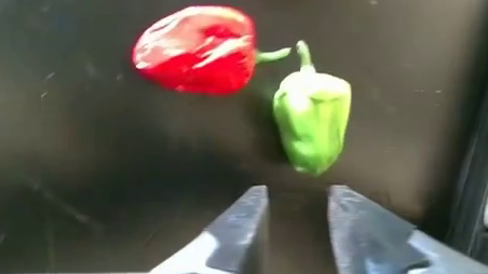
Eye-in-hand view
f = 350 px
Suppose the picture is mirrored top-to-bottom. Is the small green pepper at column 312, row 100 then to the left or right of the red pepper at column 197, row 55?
right
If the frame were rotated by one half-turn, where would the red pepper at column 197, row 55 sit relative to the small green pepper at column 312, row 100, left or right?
right
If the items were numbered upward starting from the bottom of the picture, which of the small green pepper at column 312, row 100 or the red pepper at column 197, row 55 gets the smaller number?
the small green pepper
